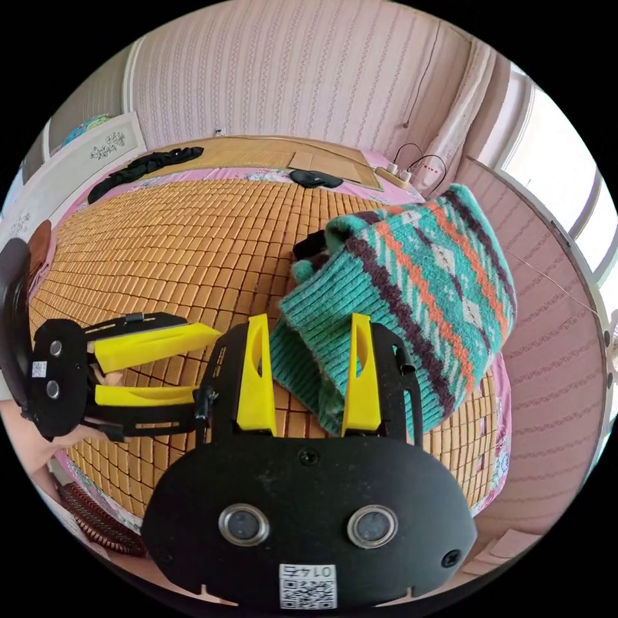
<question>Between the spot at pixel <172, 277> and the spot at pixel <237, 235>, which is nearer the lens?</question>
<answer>The spot at pixel <172, 277></answer>
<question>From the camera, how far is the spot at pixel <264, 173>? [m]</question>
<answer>0.506 m</answer>
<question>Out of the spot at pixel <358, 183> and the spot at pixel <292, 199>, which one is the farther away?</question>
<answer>The spot at pixel <358, 183></answer>
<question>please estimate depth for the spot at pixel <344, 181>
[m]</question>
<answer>0.546 m</answer>
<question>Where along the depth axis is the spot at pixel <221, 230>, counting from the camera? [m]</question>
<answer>0.331 m</answer>
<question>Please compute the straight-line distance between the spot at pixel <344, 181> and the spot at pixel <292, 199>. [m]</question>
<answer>0.278 m</answer>
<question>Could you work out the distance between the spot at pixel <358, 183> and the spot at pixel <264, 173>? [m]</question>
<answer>0.351 m</answer>
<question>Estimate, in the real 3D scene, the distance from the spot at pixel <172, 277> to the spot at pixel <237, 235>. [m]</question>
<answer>0.149 m</answer>
